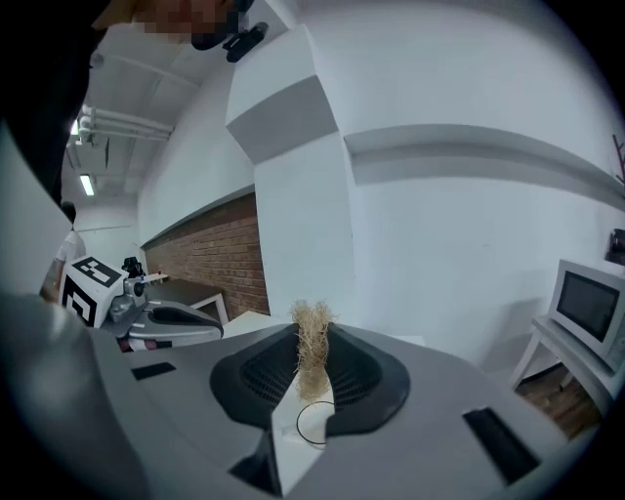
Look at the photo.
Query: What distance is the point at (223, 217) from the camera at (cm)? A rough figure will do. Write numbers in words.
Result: One hundred centimetres
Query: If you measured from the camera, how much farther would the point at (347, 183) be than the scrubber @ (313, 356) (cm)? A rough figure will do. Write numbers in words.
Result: Thirty-four centimetres
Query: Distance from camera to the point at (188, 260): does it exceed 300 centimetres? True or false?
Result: False
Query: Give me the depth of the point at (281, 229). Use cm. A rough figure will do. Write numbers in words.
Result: Fifty-six centimetres
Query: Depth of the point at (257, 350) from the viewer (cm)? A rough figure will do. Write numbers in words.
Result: Seven centimetres
